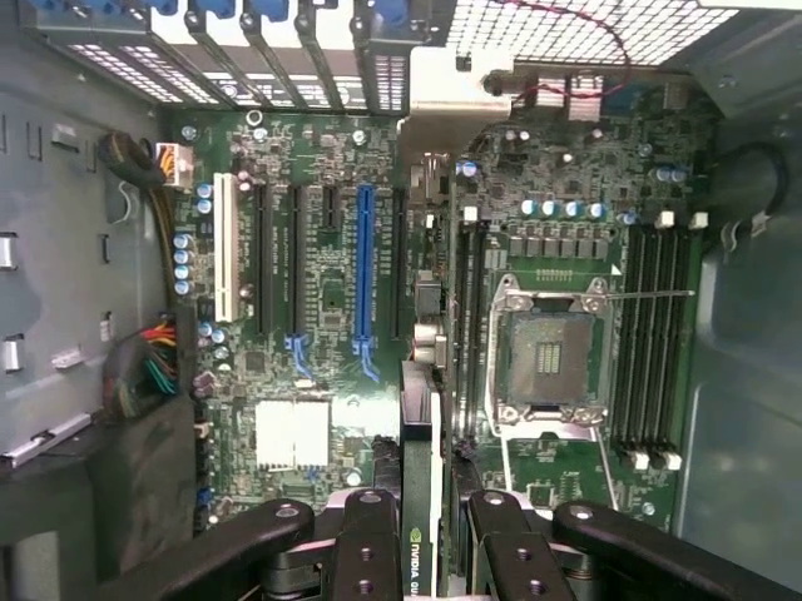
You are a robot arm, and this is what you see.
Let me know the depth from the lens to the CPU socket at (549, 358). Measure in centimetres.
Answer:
30.8 centimetres
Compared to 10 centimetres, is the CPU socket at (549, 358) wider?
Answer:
No
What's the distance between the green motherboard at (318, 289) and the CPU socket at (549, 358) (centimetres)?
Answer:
14.9 centimetres
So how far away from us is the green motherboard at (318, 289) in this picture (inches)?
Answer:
11.9 inches
